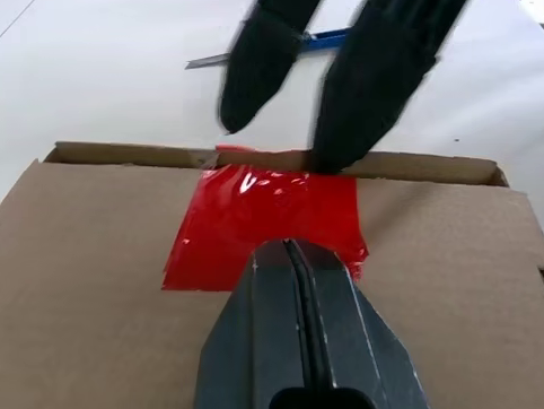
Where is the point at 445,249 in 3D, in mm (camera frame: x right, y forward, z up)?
(42, 109, -11)

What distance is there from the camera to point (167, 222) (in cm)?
11.6

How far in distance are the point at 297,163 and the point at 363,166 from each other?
21mm

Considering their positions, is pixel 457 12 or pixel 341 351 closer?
pixel 341 351

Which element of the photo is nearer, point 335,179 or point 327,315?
point 327,315

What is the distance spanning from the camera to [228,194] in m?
0.12

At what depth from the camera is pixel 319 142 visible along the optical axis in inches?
5.40

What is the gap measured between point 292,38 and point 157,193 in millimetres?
96

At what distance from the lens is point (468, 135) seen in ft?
0.90

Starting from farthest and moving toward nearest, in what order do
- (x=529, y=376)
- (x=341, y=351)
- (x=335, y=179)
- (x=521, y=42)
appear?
(x=521, y=42), (x=335, y=179), (x=529, y=376), (x=341, y=351)

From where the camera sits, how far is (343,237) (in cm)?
11.2

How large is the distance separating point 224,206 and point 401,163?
5.8cm

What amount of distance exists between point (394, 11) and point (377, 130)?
0.03 m

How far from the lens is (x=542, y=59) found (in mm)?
332

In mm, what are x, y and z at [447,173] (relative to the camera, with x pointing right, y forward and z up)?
(54, 139, 9)

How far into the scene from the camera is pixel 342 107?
131 millimetres

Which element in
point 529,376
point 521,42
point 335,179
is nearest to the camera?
point 529,376

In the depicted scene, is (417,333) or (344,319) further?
(417,333)

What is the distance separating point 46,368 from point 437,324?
0.08 meters

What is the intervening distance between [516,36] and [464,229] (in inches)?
12.33

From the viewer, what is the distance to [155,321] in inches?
3.76

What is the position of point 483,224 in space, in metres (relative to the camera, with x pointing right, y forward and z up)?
(0.053, 0.113, -0.005)

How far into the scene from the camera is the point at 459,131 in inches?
10.87
